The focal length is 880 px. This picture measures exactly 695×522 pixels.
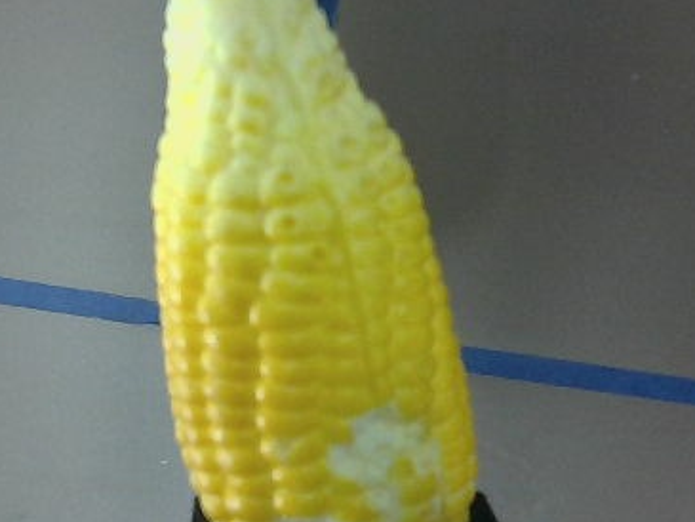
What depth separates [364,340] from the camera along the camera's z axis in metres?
0.132

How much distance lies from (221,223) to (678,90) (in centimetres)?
21.4

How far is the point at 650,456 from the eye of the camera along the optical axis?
0.333 m

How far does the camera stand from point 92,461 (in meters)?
0.327

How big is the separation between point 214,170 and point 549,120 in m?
0.190

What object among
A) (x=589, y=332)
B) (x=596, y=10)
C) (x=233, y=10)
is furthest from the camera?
(x=589, y=332)

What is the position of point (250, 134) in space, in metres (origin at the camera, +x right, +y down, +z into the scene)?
(-0.014, -0.018, 0.127)

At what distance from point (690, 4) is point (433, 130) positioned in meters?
0.088

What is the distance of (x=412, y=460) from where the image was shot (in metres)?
0.136

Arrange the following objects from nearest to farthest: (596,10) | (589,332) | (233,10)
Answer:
(233,10)
(596,10)
(589,332)

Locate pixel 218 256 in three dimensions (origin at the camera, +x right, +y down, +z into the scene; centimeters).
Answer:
(-1.9, -0.1, 12.8)

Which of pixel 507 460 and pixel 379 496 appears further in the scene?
pixel 507 460

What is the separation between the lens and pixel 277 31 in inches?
5.06

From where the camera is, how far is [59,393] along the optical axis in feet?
1.045

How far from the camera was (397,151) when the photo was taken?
5.43 inches

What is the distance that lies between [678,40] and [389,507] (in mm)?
211

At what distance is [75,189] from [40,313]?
4.8cm

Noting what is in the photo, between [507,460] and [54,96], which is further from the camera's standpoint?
[507,460]

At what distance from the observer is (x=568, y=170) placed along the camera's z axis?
0.984 ft

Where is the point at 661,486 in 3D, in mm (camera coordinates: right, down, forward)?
(114, 82, 337)

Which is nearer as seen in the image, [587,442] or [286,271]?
[286,271]

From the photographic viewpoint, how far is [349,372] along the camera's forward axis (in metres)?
0.132
